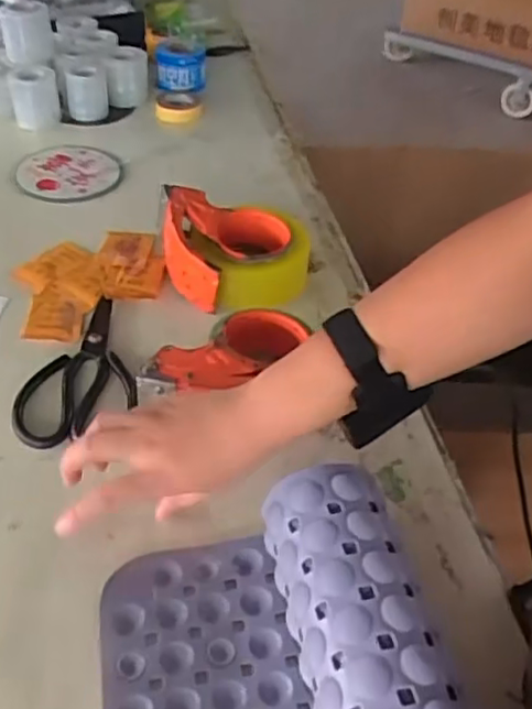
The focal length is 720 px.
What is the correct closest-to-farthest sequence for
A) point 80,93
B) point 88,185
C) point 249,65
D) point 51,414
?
1. point 51,414
2. point 88,185
3. point 80,93
4. point 249,65

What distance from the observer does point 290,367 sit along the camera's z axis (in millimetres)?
491

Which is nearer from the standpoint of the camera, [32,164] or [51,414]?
[51,414]

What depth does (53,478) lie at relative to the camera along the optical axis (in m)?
0.57

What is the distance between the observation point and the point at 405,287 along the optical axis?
0.47m

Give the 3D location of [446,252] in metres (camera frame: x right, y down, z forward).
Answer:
(0.114, -0.065, 0.460)

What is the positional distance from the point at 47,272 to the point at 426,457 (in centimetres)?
43.5

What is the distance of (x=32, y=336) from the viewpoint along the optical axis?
67.9 centimetres

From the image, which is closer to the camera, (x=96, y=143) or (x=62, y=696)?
(x=62, y=696)

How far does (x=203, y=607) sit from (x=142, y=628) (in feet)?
0.14

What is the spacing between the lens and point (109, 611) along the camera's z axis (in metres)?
0.49

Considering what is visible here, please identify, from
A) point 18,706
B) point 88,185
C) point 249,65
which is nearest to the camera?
point 18,706

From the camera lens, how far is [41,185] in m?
0.90

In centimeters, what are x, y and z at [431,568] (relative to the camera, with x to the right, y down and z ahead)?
(12.1, 15.7, 53.6)

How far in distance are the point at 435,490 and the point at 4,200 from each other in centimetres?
62.0

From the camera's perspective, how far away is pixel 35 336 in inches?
26.77

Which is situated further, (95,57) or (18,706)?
(95,57)

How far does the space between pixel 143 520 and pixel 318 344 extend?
7.53 inches

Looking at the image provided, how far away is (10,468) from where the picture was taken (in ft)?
1.90

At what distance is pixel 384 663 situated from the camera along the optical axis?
398 millimetres

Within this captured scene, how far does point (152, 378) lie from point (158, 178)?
45.8 centimetres

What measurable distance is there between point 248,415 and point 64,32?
959mm

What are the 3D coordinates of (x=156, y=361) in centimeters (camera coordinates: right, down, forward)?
(-9.1, 0.6, 59.4)
